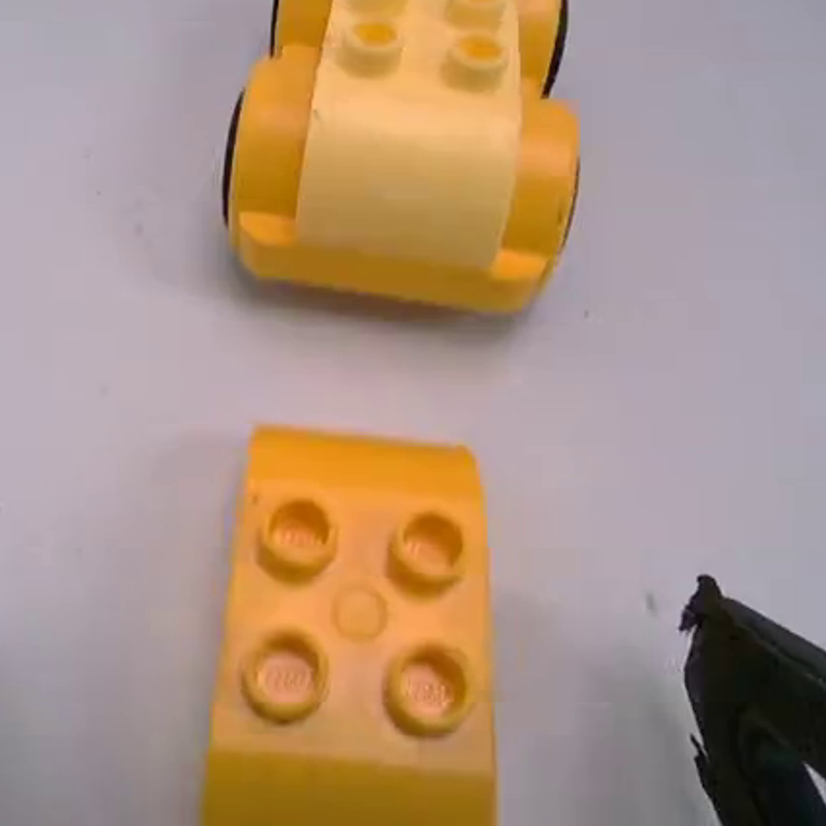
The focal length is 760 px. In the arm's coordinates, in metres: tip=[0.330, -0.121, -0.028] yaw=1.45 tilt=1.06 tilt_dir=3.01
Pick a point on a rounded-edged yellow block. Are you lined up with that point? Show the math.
Rounded-edged yellow block: pixel (358, 722)
Going straight down, the gripper lands at: (322, 643)
Gap right in the picture ≈ 0.003 m
Gap up in the picture ≈ -0.011 m
Picture right, in the arm's axes = (cos(yaw), sin(yaw)) = (cos(1.45), sin(1.45)) = (0.121, 0.993)
Picture up, in the arm's axes = (-sin(yaw), cos(yaw)) = (-0.993, 0.121)
Move = gap right * picture right + gap up * picture up = 0.003 * (0.121, 0.993) + (-0.011) * (-0.993, 0.121) = (0.011, 0.002) m
New position = tip + move = (0.330, -0.121) + (0.011, 0.002) = (0.341, -0.119) m
Length of the move = sqrt(0.011^2 + 0.002^2) = 0.011 m
Lined up (within 0.02 m)? 0.011 < 0.02, so yes
